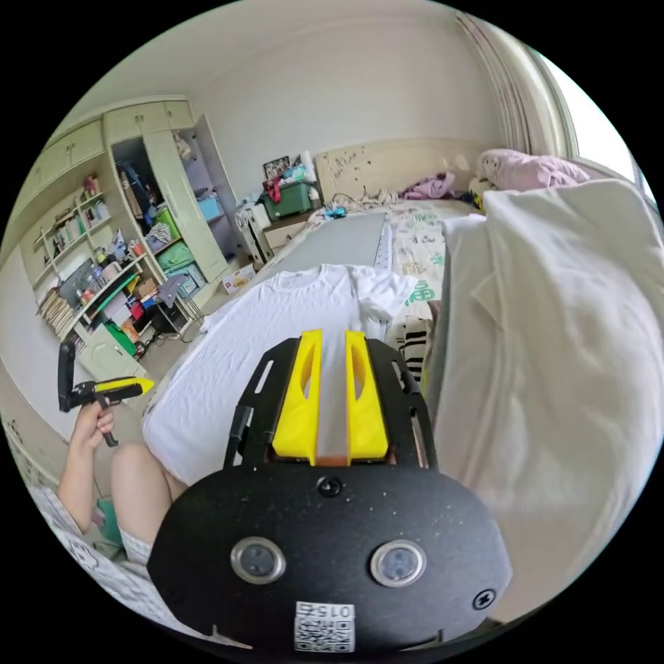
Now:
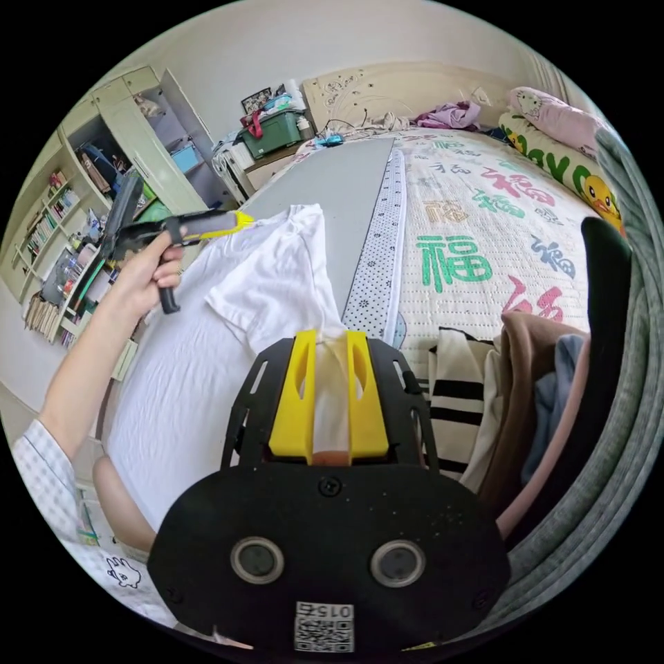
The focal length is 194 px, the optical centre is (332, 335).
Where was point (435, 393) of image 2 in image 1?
[406, 340]
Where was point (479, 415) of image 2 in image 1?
[425, 342]
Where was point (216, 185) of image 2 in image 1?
[232, 237]
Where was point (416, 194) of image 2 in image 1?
[397, 259]
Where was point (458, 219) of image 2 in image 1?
[420, 272]
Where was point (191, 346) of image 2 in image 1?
[262, 337]
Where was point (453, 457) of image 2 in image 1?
[417, 358]
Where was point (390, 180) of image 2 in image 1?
[381, 251]
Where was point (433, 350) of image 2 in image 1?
[404, 327]
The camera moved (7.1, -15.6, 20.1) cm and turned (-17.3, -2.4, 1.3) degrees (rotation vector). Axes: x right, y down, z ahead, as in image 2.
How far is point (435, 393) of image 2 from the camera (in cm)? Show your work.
In image 1: (406, 340)
Lens distortion: too large to triangulate
Depth by eye ≈ 15.3 cm
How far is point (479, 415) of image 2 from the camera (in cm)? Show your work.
In image 1: (425, 342)
Lens distortion: too large to triangulate
Depth by eye ≈ 12.1 cm
